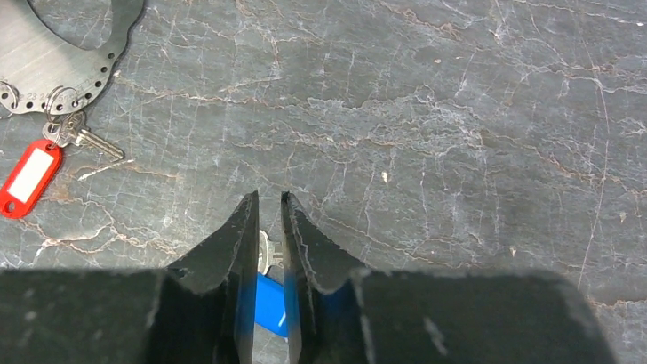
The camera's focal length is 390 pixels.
Query: Can you tell me which way the gripper should slide sideways to line up with the red key @ 35,169?
Result: left
Query: In image coordinates, must the tiny blue-headed key @ 268,299 move up or down to reach the red key @ 35,169?
Result: up
Query: I need the red key @ 35,169 at the tiny blue-headed key @ 268,299. Do I move it left or right in the picture?
Result: right
